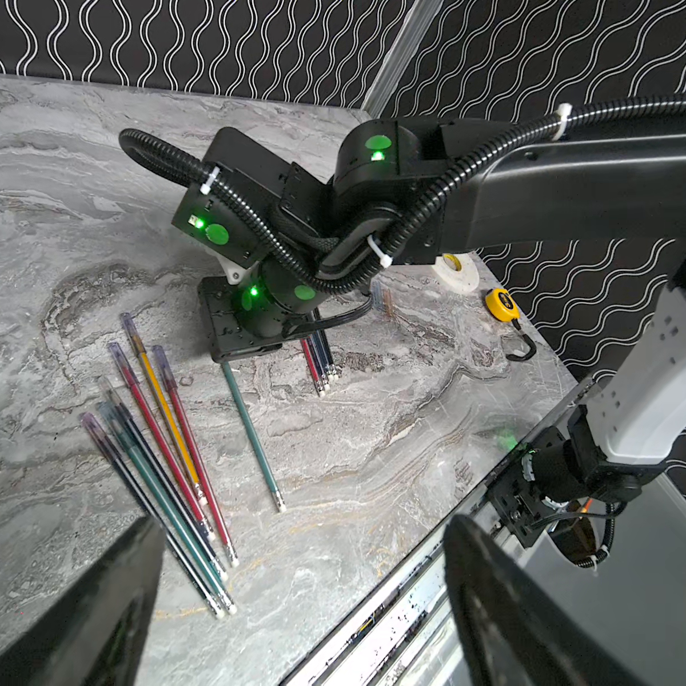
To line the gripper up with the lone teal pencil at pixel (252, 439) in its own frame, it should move 5.4 cm to the left and 18.3 cm down.
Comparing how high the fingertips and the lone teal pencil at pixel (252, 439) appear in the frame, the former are lower.
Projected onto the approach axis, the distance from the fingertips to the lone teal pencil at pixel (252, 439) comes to 23.4 cm.
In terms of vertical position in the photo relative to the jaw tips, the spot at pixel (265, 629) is further down.
